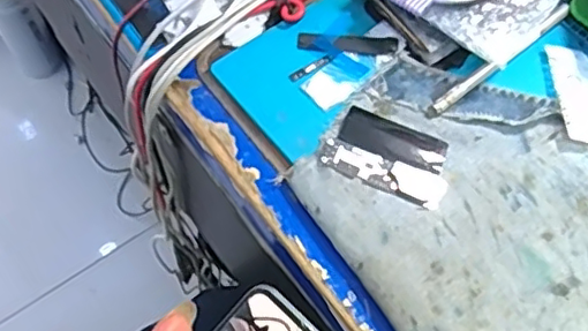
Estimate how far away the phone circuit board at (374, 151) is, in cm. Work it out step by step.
Edges: (324, 138), (447, 187)
Actual size ≈ 7.3 cm
Apparent size = √((447 - 324)² + (187 - 138)²) = 132 px
Focal length ≈ 660 px
Distance = focal length · actual size / apparent size = 660 · 7.3 / 132 = 36.5 cm
